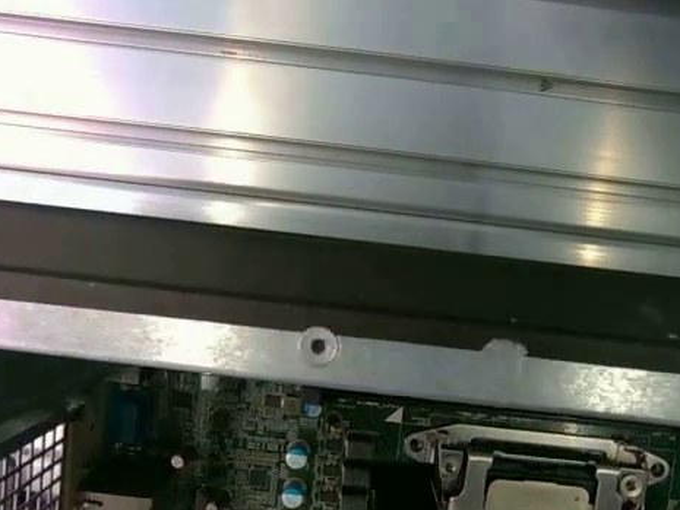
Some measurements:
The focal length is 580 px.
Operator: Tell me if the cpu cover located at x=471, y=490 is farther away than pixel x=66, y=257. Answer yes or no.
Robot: yes
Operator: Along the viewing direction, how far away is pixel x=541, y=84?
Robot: 9.7 inches
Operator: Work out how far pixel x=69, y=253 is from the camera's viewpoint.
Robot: 2.8 inches
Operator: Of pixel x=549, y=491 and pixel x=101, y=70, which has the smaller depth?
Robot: pixel x=549, y=491
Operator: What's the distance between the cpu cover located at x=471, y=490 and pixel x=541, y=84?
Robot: 6.6 inches
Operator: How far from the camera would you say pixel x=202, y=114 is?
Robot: 9.7 inches
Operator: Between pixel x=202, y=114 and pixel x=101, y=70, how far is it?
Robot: 1.8 inches
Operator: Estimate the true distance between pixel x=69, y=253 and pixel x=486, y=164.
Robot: 8.1 inches
